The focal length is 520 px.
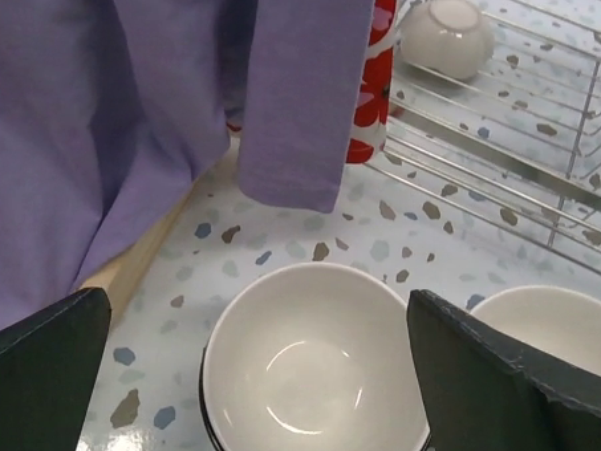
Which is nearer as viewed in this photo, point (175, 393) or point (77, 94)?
point (77, 94)

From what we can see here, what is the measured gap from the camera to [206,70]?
10.20 inches

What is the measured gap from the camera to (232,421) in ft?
0.859

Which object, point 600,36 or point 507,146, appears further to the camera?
point 600,36

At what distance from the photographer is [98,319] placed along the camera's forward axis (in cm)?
14.0

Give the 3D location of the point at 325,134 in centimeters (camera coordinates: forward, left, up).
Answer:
(26.1, -1.2, 4.6)

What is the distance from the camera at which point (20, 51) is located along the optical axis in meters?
0.246

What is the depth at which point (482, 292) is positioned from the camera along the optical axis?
1.374ft

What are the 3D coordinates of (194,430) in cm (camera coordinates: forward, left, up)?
(33.5, 6.9, -13.3)

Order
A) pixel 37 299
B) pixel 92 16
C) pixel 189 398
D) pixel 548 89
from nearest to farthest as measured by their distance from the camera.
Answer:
pixel 92 16 < pixel 37 299 < pixel 189 398 < pixel 548 89

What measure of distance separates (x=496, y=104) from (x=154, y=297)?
1.296 ft

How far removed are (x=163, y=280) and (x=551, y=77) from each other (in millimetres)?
474

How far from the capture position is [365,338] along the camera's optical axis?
0.980ft

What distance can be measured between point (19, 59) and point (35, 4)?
1.28 inches

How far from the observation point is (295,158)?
0.278 m

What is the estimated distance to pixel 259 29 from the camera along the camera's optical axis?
23.0cm

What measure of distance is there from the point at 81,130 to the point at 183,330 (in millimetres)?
157
